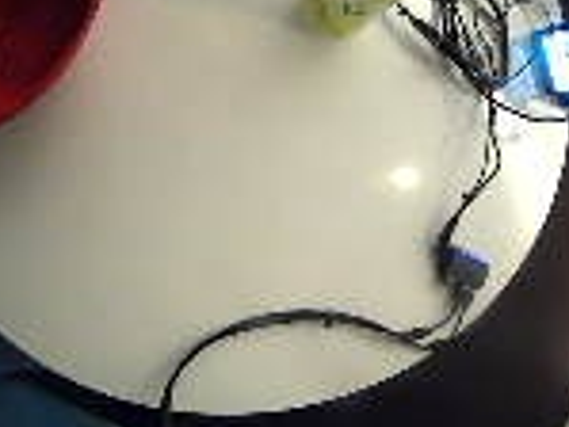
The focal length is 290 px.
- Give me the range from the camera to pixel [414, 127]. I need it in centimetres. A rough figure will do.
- 27 centimetres
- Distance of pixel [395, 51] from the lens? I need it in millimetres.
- 248 millimetres
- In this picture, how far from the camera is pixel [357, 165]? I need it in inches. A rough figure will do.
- 10 inches
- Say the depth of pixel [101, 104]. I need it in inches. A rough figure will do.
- 7 inches
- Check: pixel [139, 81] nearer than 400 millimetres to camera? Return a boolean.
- True
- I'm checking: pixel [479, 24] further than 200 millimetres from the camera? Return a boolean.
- True
